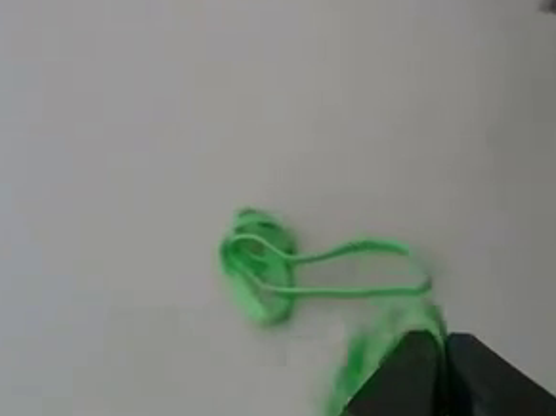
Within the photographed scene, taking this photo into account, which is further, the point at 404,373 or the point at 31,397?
the point at 31,397

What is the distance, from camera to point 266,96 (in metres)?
0.287

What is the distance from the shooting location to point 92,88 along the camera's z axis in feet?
1.044

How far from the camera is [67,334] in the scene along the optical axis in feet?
0.835

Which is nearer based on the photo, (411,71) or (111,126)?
(411,71)

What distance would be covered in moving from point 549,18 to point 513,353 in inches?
6.11

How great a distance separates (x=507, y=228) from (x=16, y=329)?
19.7 cm

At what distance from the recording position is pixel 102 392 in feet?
0.781

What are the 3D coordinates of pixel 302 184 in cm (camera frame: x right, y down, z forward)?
(1.1, -1.0, 25.9)

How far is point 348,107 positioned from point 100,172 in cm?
11.3

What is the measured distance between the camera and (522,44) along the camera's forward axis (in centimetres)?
26.3

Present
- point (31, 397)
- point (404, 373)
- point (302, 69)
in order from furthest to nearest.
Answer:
point (302, 69) > point (31, 397) > point (404, 373)

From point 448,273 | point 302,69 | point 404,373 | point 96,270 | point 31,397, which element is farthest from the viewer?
point 302,69

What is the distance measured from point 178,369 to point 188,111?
0.392 ft

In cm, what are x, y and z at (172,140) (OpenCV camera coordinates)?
(-4.5, -2.9, 28.9)

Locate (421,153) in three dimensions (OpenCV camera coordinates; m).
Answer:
(0.059, -0.022, 0.250)

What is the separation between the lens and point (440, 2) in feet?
0.940

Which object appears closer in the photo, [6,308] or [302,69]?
[6,308]

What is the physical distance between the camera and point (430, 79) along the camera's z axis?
0.875 feet

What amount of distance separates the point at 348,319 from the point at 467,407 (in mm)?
146

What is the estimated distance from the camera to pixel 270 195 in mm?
260

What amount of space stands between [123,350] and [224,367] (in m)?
0.042

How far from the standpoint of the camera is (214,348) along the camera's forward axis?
23.4cm
